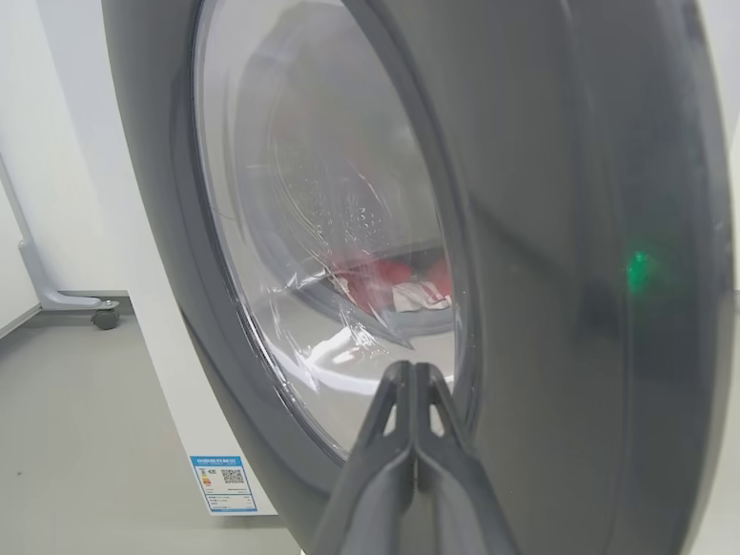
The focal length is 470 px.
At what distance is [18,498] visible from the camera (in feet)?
2.31

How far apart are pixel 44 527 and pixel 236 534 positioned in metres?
0.28

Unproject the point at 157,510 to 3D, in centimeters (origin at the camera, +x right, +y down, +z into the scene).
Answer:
(-30.8, 33.9, 66.6)

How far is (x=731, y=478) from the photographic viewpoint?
0.63m

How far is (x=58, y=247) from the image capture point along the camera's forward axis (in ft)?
3.88

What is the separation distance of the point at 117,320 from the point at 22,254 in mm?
257

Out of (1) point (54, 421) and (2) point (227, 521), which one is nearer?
(2) point (227, 521)

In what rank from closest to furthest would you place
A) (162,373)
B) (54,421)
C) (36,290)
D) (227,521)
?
(162,373)
(227,521)
(54,421)
(36,290)

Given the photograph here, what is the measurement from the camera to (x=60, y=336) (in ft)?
3.87

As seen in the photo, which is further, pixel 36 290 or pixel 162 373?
pixel 36 290

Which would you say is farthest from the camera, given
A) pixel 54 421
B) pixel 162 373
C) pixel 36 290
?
pixel 36 290

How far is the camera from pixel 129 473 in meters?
0.74

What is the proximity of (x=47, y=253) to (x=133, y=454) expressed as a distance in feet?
2.19

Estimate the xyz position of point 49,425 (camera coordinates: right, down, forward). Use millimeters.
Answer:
(-589, 273, 864)

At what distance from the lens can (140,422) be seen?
0.85 metres

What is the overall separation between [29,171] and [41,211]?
0.09 metres

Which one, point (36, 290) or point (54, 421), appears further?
point (36, 290)

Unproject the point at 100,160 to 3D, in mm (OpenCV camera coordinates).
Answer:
(-244, -106, 451)

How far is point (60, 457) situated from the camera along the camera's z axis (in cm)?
78.2

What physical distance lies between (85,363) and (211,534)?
0.62 metres

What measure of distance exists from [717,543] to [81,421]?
3.420 feet

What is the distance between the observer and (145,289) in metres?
0.50

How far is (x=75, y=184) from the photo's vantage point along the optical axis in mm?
1104
